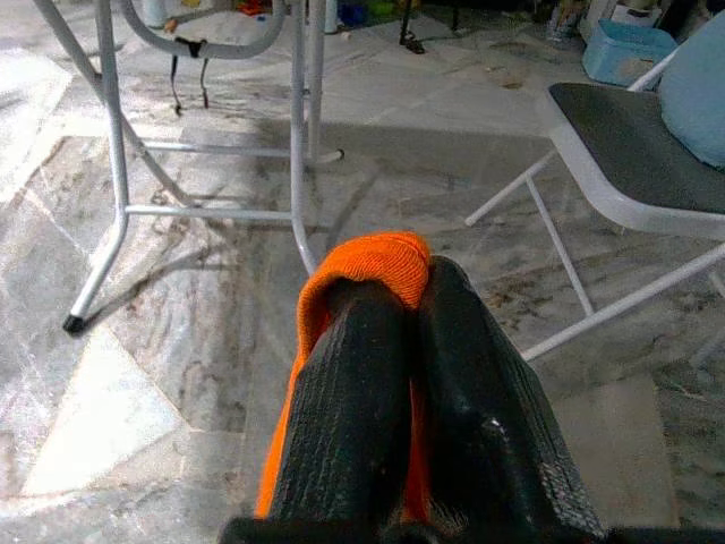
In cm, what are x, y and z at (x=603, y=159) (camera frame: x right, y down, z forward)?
(37.3, -16.8, 70.8)

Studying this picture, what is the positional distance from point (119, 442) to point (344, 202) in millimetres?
711

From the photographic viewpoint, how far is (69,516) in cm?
67.0

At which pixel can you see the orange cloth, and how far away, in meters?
(369, 262), 0.080 meters

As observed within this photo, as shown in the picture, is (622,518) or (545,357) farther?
(545,357)

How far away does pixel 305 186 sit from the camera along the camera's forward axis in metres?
1.191

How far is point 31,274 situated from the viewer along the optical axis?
913 millimetres

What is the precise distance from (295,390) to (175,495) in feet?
2.529

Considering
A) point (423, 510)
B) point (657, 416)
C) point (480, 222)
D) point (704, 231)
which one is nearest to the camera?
point (423, 510)

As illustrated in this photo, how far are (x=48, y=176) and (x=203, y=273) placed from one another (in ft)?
1.610

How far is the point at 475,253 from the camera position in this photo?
1.102m

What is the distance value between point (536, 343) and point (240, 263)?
65.2cm

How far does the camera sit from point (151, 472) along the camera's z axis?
720mm

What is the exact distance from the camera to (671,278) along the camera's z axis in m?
0.765

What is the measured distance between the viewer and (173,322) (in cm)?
88.8

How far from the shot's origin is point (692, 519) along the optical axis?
76.9 centimetres

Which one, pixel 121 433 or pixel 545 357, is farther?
pixel 545 357

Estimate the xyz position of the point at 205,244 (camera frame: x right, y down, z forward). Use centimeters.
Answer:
(-35.0, -5.2, 102.5)
